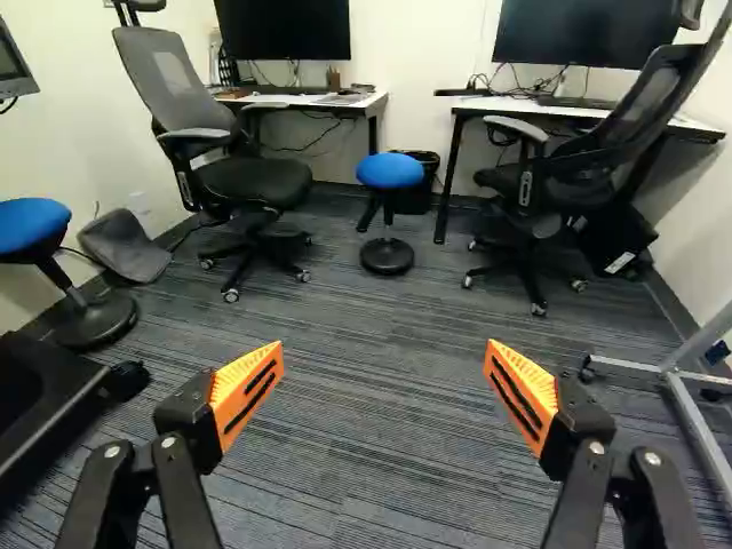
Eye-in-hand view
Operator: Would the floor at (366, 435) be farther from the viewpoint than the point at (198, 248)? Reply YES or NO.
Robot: NO
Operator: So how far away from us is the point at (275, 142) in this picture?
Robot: 226 centimetres
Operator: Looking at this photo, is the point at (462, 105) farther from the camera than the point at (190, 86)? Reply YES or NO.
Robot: YES
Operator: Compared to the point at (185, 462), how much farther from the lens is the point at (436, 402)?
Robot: 91 centimetres
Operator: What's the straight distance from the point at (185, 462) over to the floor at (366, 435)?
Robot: 94 centimetres
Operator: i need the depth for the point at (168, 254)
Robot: 163 centimetres
